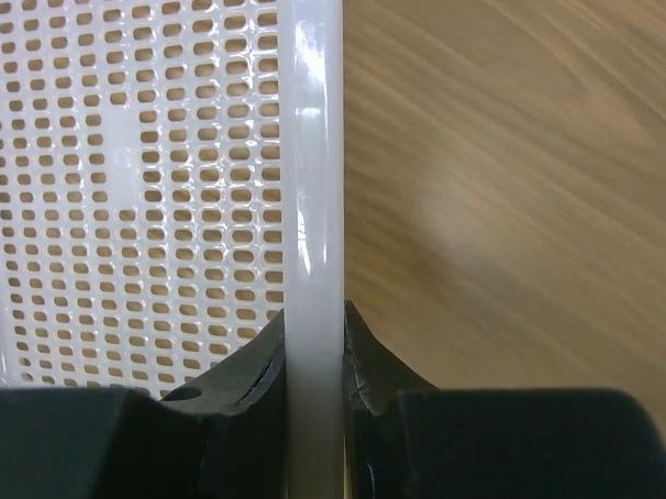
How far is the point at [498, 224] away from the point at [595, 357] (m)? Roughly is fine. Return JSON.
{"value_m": 0.08}
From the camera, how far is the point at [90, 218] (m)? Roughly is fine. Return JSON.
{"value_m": 0.24}
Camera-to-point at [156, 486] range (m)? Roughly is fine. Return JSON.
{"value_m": 0.04}
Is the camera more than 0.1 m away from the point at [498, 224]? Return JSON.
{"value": true}
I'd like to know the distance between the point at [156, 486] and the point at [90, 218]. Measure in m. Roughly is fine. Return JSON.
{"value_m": 0.23}
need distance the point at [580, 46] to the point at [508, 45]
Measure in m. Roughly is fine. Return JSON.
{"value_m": 0.03}
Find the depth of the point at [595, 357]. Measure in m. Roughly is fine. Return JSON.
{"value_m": 0.21}
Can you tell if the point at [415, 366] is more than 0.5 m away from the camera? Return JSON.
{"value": false}
